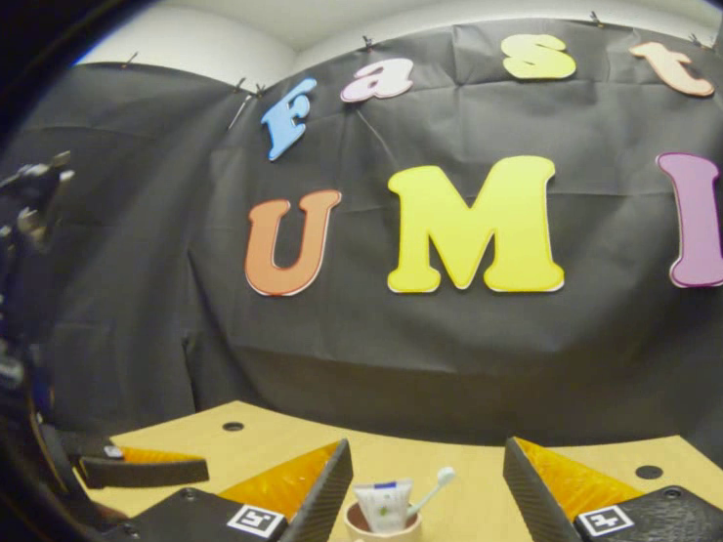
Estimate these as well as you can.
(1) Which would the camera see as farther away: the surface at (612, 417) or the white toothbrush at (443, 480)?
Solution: the surface at (612, 417)
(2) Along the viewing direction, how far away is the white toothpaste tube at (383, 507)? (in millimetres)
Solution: around 199 mm
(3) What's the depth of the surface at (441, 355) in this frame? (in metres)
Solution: around 0.56 m
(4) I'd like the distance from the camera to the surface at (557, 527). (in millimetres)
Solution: around 46 mm
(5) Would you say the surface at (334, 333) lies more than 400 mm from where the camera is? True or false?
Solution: true
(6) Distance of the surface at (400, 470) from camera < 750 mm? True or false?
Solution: true
